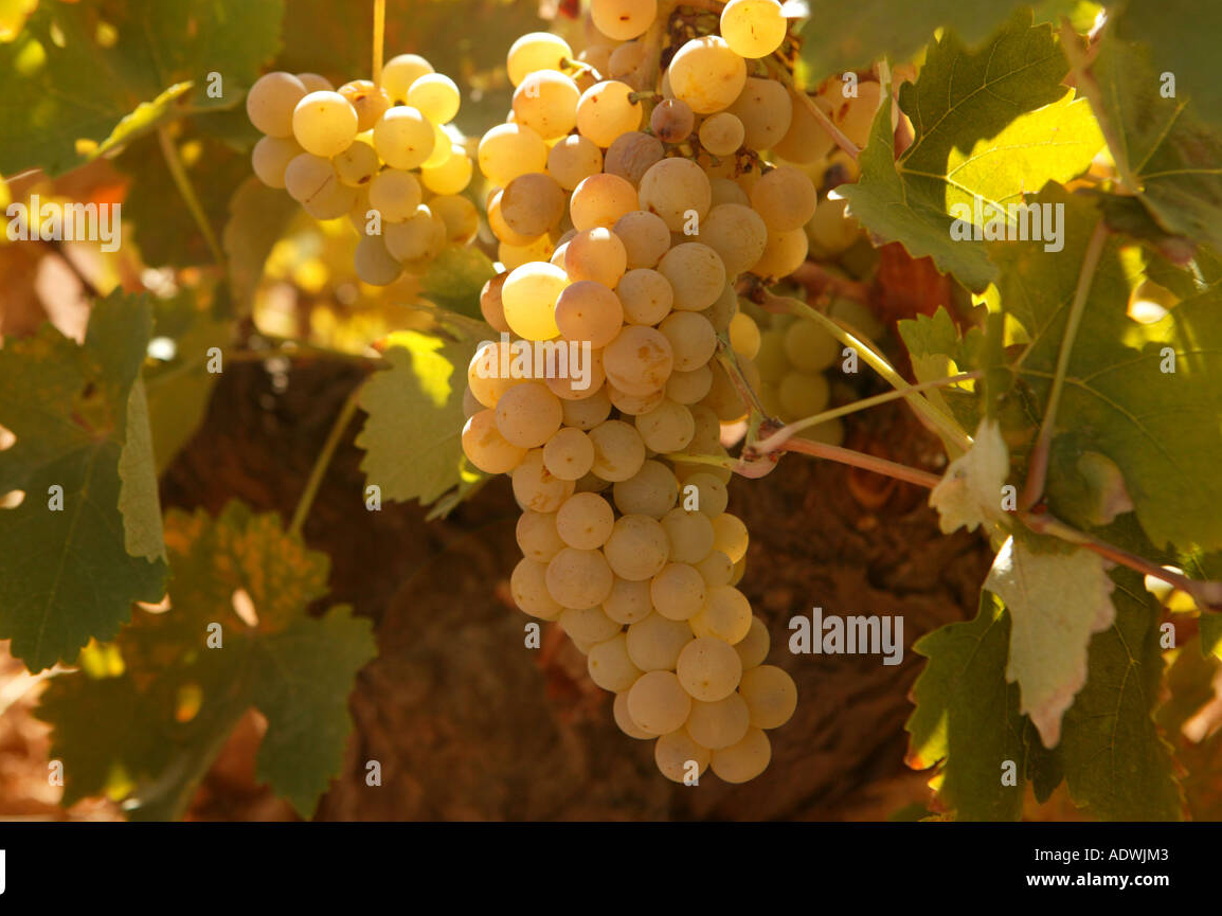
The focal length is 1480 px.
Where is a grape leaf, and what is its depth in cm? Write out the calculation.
Position in the image: (64, 451)
Endpoints: (28, 666), (96, 302)
Span in pixels = √((96 − 28)² + (666 − 302)²) = 370 px
Actual span ≈ 11.9 cm
Depth = focal length × actual span / span in pixels = 1480 × 11.9 / 370 = 47.6 cm
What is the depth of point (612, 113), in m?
0.388
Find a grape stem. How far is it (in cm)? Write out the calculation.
Position in the image: (1061, 367)
Endpoints: (1028, 505), (1099, 221)
Span in pixels = √((1099 − 1028)² + (505 − 221)²) = 293 px
Actual span ≈ 7.0 cm
Depth = focal length × actual span / span in pixels = 1480 × 7.0 / 293 = 35.4 cm
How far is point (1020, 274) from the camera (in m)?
0.371
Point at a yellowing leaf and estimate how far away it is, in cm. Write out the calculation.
Position in the image: (973, 145)
Endpoints: (891, 239), (1058, 47)
Span in pixels = √((1058 − 891)² + (239 − 47)²) = 254 px
Actual span ≈ 6.9 cm
Depth = focal length × actual span / span in pixels = 1480 × 6.9 / 254 = 40.2 cm
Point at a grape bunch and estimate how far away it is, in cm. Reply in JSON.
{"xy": [642, 346], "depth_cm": 35.1}
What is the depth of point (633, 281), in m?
0.354
